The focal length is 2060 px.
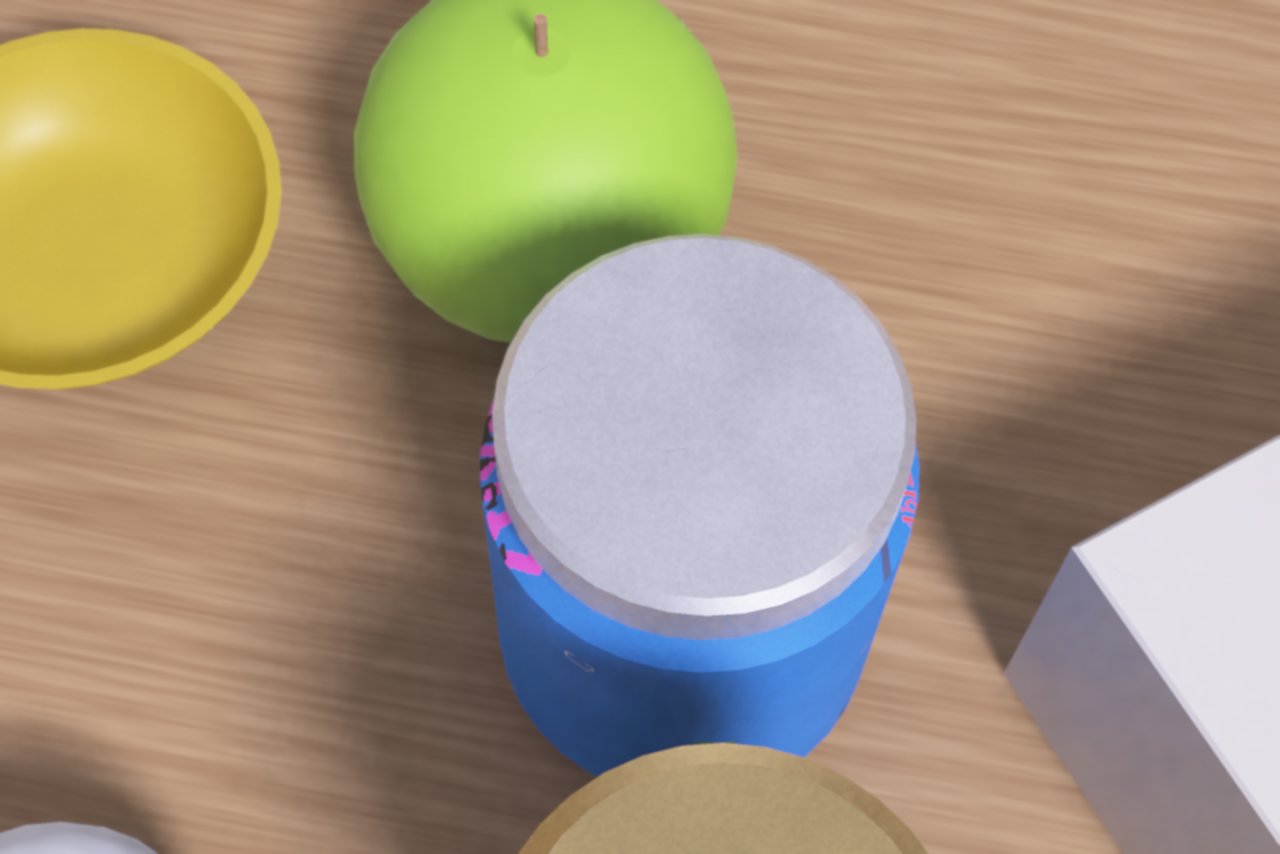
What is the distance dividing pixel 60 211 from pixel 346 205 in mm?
63

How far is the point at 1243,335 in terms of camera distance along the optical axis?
1.483 feet

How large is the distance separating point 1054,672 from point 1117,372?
0.280 feet

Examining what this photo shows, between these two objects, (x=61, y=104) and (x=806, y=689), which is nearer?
(x=806, y=689)

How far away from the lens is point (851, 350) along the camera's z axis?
33.5 cm

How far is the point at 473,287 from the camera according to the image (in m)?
0.403

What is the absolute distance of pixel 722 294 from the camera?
0.340 meters

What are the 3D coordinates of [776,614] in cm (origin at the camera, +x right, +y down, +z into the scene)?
(2.1, 2.9, 32.2)

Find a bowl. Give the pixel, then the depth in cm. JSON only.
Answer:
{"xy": [123, 204], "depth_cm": 45.7}

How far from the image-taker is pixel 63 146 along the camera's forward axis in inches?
18.17

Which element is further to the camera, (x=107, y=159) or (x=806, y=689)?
(x=107, y=159)

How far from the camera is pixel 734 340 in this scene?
0.336m

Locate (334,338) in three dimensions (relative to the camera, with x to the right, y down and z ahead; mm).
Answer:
(-66, -19, 448)

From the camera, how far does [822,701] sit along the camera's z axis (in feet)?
1.220

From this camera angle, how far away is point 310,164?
46.7cm

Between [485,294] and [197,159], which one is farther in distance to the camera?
[197,159]

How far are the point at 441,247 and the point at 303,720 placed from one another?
3.86 inches

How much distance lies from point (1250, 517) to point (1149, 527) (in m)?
0.018
